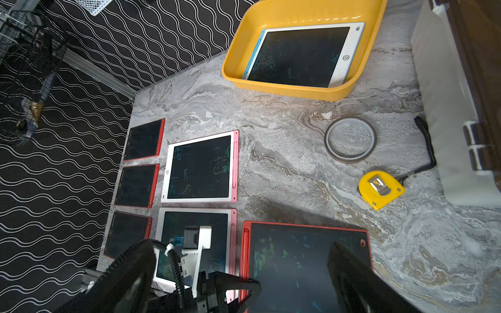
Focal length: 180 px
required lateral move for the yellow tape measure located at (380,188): Right
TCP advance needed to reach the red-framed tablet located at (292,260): 0.126 m
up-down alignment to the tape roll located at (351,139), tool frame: Down: 0.053 m
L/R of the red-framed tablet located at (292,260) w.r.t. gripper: Right
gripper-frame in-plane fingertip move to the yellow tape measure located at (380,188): Right: 0.239 m, then down: 0.100 m
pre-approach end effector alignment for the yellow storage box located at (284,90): Right: 0.093 m, then up: 0.028 m
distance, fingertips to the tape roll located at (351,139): 0.368 m
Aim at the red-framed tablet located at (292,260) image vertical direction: Down
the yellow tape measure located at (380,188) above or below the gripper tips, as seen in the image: Above
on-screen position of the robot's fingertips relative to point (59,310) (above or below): Above
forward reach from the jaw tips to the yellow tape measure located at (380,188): 0.189 m
